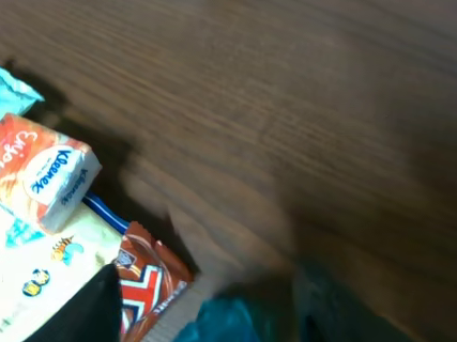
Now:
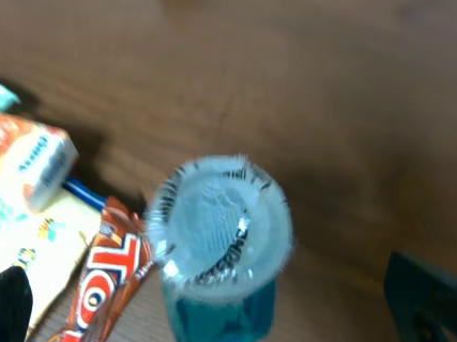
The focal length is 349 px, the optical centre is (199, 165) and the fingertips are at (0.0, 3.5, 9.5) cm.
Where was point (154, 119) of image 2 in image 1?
[188, 128]
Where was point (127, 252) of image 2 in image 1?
[147, 286]
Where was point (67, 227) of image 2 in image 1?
[84, 249]
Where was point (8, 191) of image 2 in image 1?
[22, 209]
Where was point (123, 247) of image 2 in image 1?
[142, 280]
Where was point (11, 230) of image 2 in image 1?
[25, 249]
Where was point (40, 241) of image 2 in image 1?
[54, 263]
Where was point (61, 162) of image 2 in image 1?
[81, 179]
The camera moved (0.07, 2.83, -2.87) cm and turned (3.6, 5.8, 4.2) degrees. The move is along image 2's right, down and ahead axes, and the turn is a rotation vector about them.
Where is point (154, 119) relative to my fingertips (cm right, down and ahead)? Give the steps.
In image 1: (188, 128)
Lens distortion: small
With the camera's turn undone = (188, 128) rotated by (-3.6, -5.8, -4.2) degrees = (151, 152)
Disparity in y = 152 - 119 = 33 px
Pixels from centre = 152 - 165 = -13 px
Depth = (focal length × move down - pixels from centre × move ahead) / disparity = (349 × 2.83 - (-13) × (-2.87)) / 33 = (987.67 - 37.31) / 33 = 950.36 / 33 = 28.8 cm
Right of the camera = (x - centre x) × depth / focal length = (154 - 199) × 28.8 / 349 = -3.7 cm
Down from the camera = (y - centre y) × depth / focal length = (119 - 165) × 28.8 / 349 = -3.8 cm
From the fingertips = (right, down, depth) - fingertips = (-3.7, -3.8, 28.8) - (0.0, 3.5, 9.5) = (-3.7, -7.3, 19.3) cm
Would the fingertips close on that exact spot? no
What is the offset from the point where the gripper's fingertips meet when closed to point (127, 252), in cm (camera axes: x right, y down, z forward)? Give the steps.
In image 1: (147, 286)
Lens distortion: small
With the camera's turn undone = (147, 286) rotated by (-3.6, -5.8, -4.2) degrees = (119, 319)
Disparity in y = 319 - 252 = 67 px
Pixels from centre = 319 - 165 = 154 px
Depth = (focal length × move down - pixels from centre × move ahead) / disparity = (349 × 2.83 - 154 × (-2.87)) / 67 = (987.67 - (-441.98)) / 67 = 1429.65 / 67 = 21.3 cm
Right of the camera = (x - centre x) × depth / focal length = (127 - 199) × 21.3 / 349 = -4.4 cm
Down from the camera = (y - centre y) × depth / focal length = (252 - 165) × 21.3 / 349 = 5.3 cm
From the fingertips = (right, down, depth) - fingertips = (-4.4, 5.3, 21.3) - (0.0, 3.5, 9.5) = (-4.4, 1.8, 11.8) cm
Would the fingertips close on that exact spot? no
